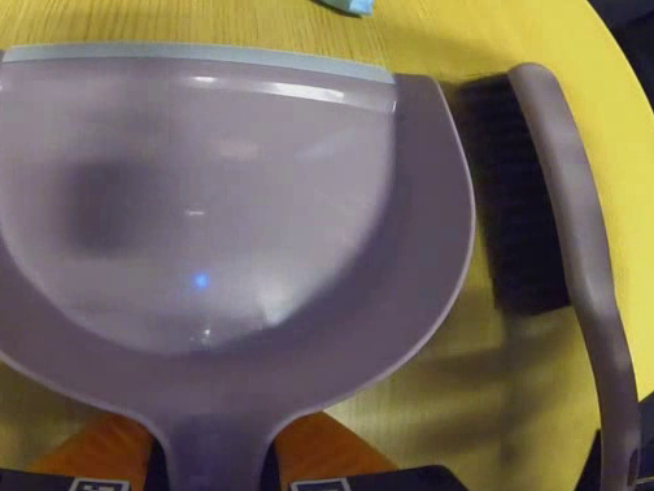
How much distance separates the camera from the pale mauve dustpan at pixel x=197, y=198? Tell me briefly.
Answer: Approximately 148 mm.
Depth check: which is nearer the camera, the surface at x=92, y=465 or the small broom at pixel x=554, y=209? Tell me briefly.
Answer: That's the surface at x=92, y=465.
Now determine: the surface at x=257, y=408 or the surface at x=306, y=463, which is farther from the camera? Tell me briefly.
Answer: The surface at x=257, y=408, by depth.
